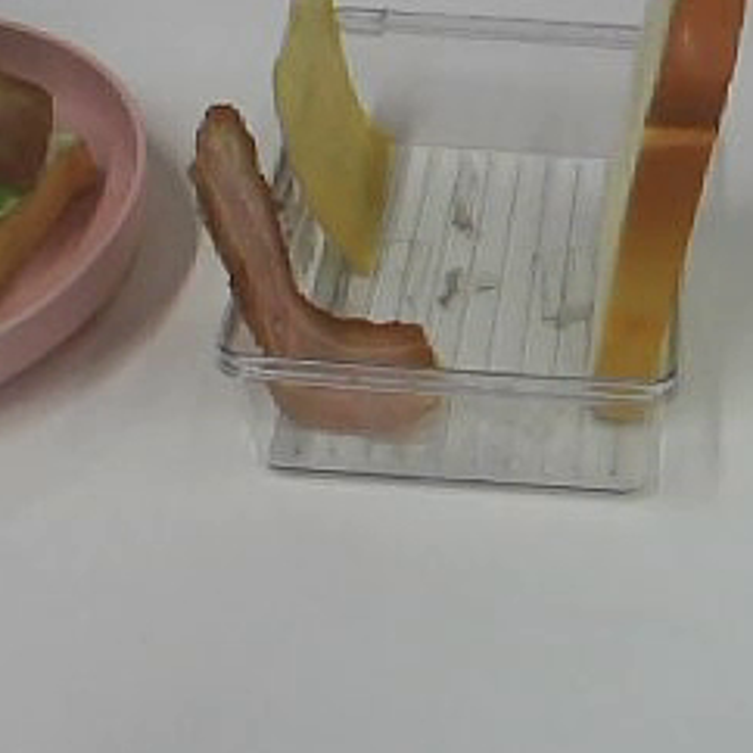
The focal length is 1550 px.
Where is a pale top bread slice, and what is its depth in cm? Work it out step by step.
Location: (695, 20)
Edges: (630, 132), (712, 151)
Span in the image = √((712 − 630)² + (151 − 132)²) = 84 px
True span ≈ 2.3 cm
Distance = focal length × true span / span in the image = 1550 × 2.3 / 84 = 42.4 cm
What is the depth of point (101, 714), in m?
0.417
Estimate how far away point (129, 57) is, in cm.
61.3
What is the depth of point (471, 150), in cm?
58.3
